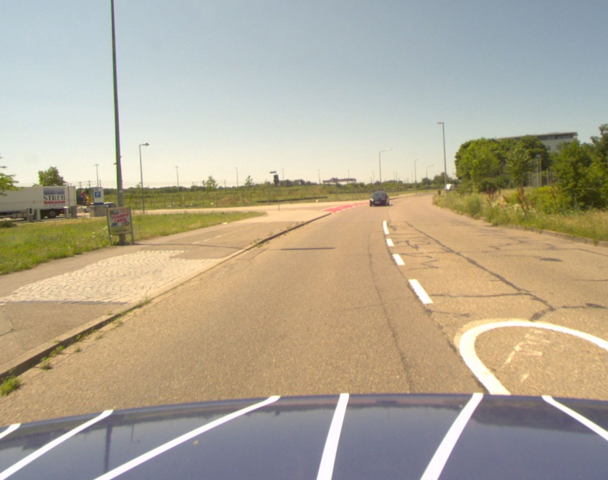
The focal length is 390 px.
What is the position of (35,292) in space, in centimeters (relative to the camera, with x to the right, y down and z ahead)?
(-479, 90, 790)

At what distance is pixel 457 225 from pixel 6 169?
31462 mm

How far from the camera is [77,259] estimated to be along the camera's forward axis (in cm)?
1161

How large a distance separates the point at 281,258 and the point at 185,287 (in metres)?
3.21

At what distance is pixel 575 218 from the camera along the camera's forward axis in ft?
42.5

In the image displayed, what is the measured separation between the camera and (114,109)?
13.2 metres

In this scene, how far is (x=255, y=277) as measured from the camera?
8.35 metres

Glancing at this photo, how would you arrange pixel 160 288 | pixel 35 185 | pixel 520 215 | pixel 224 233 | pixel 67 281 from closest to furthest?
pixel 160 288 < pixel 67 281 < pixel 520 215 < pixel 224 233 < pixel 35 185

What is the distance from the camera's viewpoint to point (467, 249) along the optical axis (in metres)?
10.6

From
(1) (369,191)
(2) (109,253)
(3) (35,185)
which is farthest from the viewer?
(1) (369,191)

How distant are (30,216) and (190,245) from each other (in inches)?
1264

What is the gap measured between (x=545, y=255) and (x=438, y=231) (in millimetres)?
5898

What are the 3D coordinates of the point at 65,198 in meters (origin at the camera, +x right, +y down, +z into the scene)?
(-24.57, -4.63, 44.20)

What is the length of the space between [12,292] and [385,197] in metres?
34.7

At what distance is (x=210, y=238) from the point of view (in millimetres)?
14998

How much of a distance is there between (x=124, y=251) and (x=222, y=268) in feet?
15.8

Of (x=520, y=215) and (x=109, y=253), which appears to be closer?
(x=109, y=253)

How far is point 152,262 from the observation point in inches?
418

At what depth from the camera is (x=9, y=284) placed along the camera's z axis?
28.8 feet

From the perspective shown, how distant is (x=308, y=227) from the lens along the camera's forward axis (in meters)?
18.8

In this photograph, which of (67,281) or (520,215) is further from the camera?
(520,215)

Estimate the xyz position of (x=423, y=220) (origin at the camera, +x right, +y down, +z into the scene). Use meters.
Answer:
(6.33, -1.03, 20.01)

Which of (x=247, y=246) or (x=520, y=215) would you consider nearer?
(x=247, y=246)
